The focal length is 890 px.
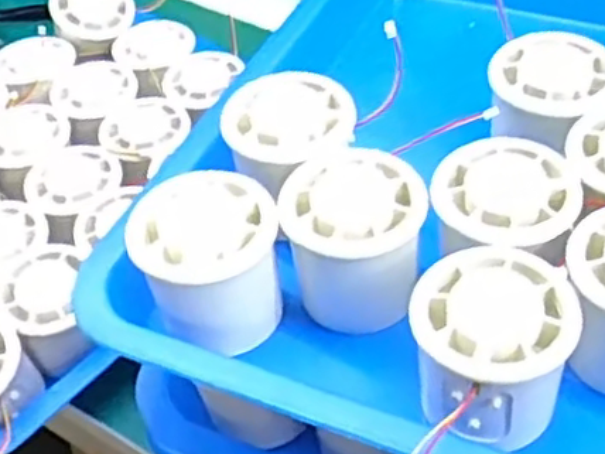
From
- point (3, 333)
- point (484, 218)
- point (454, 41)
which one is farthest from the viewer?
point (454, 41)

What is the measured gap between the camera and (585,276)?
308 mm

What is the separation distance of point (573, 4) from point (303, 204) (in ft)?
0.975

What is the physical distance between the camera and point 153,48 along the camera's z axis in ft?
2.055

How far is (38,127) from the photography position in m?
0.577

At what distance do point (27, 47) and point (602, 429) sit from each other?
19.10 inches

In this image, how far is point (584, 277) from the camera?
30.7 centimetres

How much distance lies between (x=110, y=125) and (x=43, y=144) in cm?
4.4

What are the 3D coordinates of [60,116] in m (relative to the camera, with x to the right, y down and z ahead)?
(-0.157, -0.072, 0.588)

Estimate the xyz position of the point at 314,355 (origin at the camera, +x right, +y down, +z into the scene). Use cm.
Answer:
(0.5, 5.3, 36.4)

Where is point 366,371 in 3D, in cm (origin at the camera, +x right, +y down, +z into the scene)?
(2.6, 5.8, 35.4)

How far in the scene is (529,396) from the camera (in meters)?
0.300

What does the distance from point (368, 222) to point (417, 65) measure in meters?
0.228

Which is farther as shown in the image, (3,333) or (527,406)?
(3,333)

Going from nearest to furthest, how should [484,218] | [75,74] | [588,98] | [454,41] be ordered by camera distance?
[484,218]
[588,98]
[454,41]
[75,74]

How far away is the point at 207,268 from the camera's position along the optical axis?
0.334 m

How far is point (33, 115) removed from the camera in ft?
1.919

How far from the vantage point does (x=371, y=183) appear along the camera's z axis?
13.76 inches

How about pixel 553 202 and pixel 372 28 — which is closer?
pixel 553 202

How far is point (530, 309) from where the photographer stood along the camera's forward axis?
0.977 feet

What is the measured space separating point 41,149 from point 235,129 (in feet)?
0.745

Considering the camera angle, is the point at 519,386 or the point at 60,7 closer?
the point at 519,386

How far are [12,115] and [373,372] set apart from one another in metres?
0.341
